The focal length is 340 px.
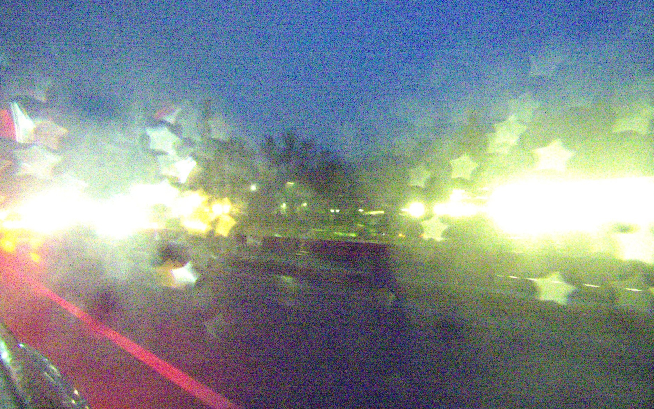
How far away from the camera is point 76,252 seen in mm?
13136

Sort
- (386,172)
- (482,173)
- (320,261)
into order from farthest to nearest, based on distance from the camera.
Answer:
(386,172), (482,173), (320,261)

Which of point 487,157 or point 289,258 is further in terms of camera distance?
point 487,157

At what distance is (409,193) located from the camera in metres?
47.7

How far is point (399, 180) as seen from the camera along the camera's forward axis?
5211 cm

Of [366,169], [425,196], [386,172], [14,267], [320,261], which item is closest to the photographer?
[14,267]

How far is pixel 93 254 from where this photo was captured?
39.5 ft

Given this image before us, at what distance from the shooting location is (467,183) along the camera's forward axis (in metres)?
39.5

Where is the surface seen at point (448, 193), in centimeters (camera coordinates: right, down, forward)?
(1584, -117, 4250)

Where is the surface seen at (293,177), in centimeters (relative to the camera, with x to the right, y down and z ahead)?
(-644, -580, 7700)

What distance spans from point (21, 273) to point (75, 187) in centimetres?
6372

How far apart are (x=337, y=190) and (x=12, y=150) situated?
62.3 metres

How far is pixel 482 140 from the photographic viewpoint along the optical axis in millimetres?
40119

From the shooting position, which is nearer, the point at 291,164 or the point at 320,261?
the point at 320,261

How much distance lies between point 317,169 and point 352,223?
58.8 ft

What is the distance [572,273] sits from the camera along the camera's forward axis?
4.84 m

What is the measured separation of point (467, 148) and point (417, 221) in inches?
606

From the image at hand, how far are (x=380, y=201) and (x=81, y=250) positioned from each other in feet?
138

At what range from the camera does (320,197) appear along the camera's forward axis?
66.0 meters

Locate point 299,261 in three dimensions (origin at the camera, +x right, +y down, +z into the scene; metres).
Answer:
(-1.34, 3.37, 20.14)

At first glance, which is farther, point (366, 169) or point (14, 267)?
point (366, 169)

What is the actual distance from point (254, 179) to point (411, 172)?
29905 millimetres

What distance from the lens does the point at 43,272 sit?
27.6 ft
